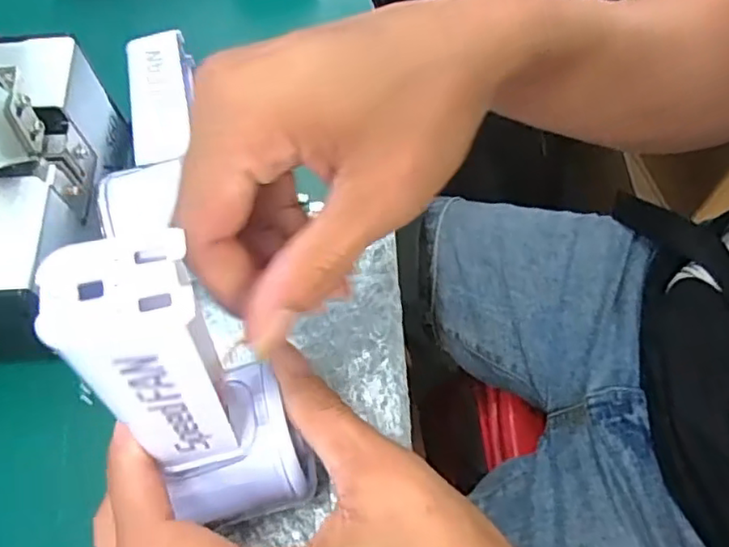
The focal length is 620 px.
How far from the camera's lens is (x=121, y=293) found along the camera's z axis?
0.458ft

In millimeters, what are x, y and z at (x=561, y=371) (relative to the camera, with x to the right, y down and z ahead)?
(155, 76, 481)

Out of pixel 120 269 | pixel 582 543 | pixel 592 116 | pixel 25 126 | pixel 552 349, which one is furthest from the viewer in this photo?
pixel 552 349

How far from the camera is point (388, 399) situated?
10.72 inches

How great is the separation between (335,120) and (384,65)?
0.025m

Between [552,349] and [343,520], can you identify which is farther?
[552,349]

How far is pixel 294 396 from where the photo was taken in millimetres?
225

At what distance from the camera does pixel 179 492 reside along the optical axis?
0.226 m

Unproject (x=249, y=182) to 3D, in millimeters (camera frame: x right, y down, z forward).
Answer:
(-33, -26, 181)

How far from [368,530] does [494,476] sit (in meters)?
0.328

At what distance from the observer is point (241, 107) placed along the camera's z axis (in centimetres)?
17.0

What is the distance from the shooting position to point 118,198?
286mm

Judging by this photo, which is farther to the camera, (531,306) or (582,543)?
(531,306)

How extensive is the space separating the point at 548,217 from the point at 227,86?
43.7 centimetres

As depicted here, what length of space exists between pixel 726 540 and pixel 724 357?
10.8 cm

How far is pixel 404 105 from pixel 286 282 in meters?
0.065

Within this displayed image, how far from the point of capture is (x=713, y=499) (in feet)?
1.201

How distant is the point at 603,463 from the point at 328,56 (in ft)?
1.140

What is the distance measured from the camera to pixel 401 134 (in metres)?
0.184

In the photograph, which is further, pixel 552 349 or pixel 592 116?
pixel 552 349

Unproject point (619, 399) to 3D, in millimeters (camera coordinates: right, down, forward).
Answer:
(172, 85, 413)

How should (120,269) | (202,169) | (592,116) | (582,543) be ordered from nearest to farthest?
(120,269), (202,169), (592,116), (582,543)

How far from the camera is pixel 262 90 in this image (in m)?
0.171
